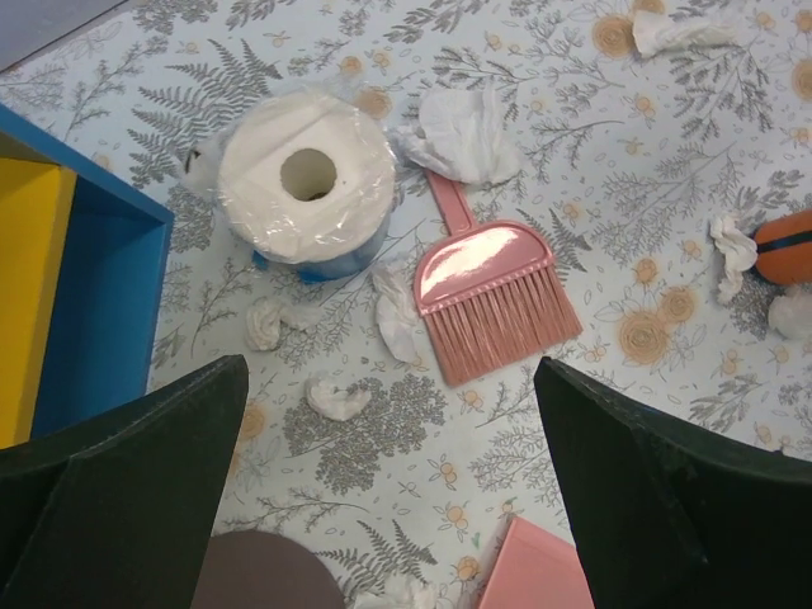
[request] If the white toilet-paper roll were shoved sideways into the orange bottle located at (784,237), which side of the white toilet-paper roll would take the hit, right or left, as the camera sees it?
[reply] right
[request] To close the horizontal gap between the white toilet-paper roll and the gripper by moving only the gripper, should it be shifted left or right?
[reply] left
